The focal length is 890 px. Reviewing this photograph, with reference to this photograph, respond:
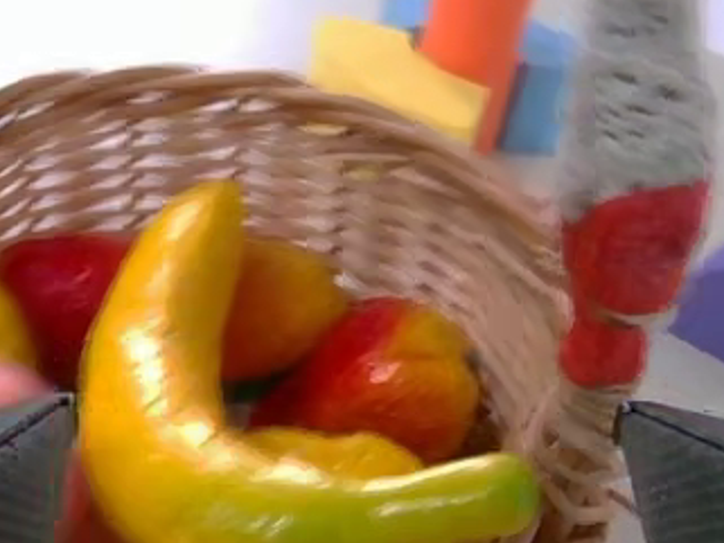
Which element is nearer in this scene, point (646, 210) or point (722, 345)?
point (646, 210)

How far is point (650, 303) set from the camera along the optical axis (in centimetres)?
12.8

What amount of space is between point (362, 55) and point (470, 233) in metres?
0.221

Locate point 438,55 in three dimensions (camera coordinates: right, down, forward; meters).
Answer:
(0.035, -0.102, 0.447)

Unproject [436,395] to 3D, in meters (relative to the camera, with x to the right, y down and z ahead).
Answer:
(0.020, 0.034, 0.241)

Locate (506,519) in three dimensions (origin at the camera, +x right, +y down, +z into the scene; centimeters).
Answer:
(2.2, 3.9, 13.9)

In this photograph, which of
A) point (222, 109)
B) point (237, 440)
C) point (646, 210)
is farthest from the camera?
point (222, 109)

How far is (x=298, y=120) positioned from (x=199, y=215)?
1.76 inches

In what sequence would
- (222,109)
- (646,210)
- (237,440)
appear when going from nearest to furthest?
1. (646,210)
2. (237,440)
3. (222,109)

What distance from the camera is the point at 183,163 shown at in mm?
275

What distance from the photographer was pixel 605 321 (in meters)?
0.130

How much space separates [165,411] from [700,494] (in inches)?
4.72

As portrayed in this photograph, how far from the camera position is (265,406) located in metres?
0.261

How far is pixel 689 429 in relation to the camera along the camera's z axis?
0.093 metres

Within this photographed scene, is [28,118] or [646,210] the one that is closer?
[646,210]

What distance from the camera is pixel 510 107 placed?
1.556ft

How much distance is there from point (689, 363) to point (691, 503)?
0.272 metres

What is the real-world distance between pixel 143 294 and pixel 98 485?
0.055m

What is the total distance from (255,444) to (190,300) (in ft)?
0.143

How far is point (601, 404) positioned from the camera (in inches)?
5.38

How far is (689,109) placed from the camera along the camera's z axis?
12.3 cm

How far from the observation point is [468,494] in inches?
5.54

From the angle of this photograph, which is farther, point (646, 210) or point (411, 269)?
point (411, 269)
